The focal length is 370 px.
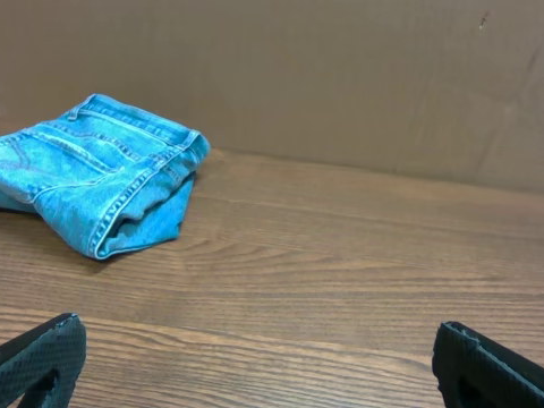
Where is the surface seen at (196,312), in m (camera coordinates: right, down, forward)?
(-0.064, 0.092, 0.310)

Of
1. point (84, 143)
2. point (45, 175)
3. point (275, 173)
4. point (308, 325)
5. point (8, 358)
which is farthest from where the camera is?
point (275, 173)

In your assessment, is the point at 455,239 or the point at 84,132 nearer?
the point at 84,132

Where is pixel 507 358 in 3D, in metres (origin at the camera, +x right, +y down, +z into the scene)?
(0.046, 0.030, 0.073)

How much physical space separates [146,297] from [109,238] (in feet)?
0.211

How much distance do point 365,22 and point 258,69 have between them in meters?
0.161

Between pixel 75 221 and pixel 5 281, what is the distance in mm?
76

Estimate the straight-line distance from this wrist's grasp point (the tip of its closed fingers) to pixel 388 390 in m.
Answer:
0.226

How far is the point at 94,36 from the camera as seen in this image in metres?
0.516

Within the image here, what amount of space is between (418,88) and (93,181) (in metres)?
0.472

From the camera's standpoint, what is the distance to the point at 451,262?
433 mm

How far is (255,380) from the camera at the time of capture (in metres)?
0.265

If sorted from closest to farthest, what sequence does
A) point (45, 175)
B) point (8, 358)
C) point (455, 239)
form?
point (8, 358)
point (45, 175)
point (455, 239)

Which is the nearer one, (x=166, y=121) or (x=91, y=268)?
(x=91, y=268)

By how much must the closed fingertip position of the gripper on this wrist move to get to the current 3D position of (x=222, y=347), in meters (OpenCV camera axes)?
(-0.035, 0.077, 0.189)

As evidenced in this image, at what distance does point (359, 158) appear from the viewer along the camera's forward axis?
2.046 feet

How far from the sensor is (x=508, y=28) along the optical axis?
1.698 feet

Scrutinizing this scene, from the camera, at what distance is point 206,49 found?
1.725ft

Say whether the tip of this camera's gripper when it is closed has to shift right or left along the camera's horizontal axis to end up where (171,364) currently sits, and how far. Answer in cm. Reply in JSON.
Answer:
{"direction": "left", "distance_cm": 6.9}

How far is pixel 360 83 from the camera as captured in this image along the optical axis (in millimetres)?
555

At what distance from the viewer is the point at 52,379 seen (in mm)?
81

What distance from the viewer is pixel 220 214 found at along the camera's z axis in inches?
17.49

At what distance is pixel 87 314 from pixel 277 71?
1.349ft

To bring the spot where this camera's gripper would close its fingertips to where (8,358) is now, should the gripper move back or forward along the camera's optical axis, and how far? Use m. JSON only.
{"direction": "back", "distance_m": 0.028}

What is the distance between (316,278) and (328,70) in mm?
323

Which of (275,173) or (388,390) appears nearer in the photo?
(388,390)

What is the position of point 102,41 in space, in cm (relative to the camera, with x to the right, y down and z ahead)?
(-24.3, -23.3, 51.8)
